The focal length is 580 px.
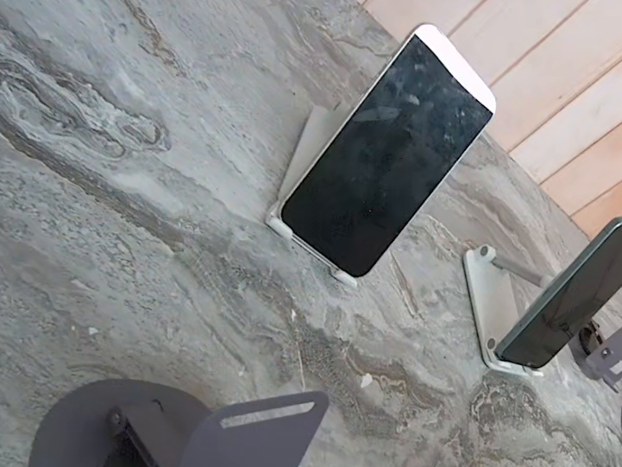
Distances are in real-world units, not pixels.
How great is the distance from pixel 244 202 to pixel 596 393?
0.427 meters

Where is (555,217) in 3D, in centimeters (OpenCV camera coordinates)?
(30.9, -2.1, 70.1)

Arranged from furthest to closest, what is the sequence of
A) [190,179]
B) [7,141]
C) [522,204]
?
[522,204]
[190,179]
[7,141]

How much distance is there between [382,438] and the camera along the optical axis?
14.32 inches

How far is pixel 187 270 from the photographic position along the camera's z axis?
13.56 inches

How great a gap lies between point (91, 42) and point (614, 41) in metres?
0.481

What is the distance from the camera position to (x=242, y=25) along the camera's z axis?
18.75 inches

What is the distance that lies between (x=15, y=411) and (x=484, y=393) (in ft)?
1.030

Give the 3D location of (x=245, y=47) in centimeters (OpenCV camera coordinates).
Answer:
(-3.8, -11.9, 46.9)

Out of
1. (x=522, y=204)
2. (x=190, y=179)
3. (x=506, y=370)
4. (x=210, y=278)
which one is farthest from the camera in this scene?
(x=522, y=204)

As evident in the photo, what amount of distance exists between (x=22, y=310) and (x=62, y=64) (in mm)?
135

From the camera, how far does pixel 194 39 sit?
438 millimetres

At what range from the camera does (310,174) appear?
37.7 cm

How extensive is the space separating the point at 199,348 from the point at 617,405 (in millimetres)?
495

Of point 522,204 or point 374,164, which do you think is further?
point 522,204

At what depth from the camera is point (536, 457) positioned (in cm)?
45.0

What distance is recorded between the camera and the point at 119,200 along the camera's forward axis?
1.128 ft

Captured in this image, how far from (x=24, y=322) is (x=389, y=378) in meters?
0.207

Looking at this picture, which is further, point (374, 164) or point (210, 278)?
point (374, 164)

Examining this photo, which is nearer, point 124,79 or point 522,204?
point 124,79

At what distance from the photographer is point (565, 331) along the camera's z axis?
45.9 cm

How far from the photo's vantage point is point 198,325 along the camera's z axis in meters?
0.332

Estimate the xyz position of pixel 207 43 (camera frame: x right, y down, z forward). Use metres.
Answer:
(-0.059, -0.113, 0.443)
